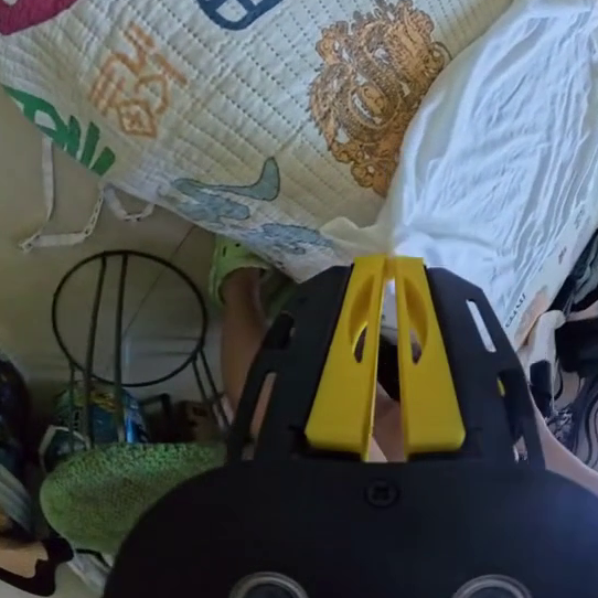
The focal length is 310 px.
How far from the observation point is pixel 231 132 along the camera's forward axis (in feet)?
0.510

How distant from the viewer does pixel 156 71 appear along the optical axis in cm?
12.1

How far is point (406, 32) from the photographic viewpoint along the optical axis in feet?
0.508

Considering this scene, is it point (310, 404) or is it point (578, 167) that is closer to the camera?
point (310, 404)

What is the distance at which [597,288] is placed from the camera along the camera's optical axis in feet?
1.919

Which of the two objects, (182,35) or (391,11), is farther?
(391,11)

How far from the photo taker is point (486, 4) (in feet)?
0.500

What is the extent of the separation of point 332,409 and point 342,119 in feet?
0.564

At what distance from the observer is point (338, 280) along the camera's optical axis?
10.5 cm

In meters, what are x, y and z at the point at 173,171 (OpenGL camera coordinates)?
(-0.077, 0.070, -0.169)

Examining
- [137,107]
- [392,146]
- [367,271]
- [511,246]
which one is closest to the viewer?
[367,271]

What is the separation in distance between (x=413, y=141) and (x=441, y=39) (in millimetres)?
94

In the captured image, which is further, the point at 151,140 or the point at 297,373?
the point at 151,140

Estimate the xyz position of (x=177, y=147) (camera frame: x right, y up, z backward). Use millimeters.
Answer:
(-72, 79, -156)

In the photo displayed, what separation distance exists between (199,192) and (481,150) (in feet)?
0.806

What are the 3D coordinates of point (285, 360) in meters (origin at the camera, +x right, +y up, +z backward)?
(-0.004, -0.016, -0.084)

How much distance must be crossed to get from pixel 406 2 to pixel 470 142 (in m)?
0.133

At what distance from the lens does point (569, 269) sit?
0.561m

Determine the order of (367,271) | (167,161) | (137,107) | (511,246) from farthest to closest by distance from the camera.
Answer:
1. (511,246)
2. (167,161)
3. (137,107)
4. (367,271)

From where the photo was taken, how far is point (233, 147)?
16.2 cm

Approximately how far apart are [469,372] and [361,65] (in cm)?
19.1

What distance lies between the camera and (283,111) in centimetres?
15.6
